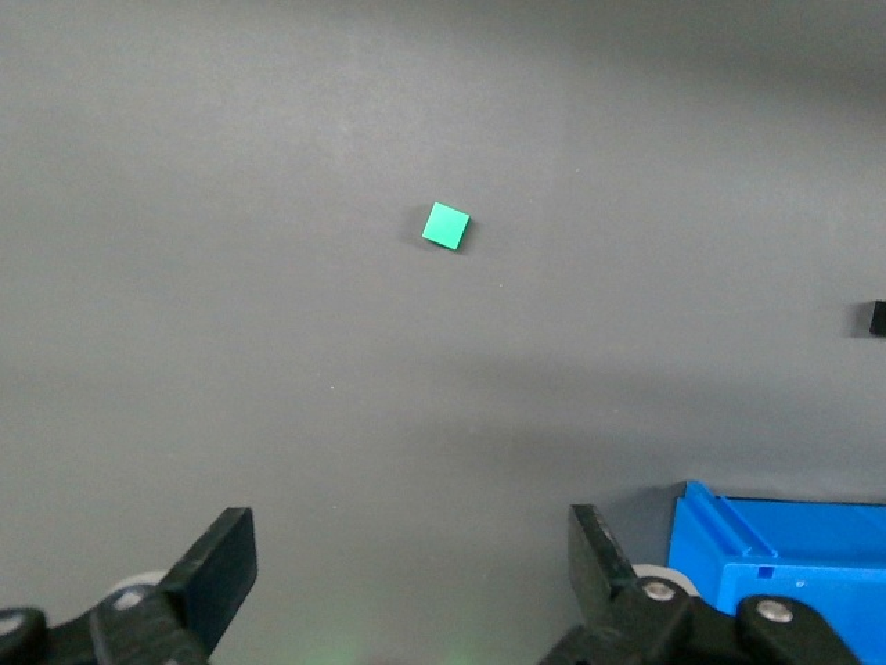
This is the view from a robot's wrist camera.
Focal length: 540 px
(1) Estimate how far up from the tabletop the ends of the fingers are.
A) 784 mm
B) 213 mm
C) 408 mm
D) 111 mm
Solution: C
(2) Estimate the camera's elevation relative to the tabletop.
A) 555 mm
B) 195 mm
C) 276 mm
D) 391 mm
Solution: A
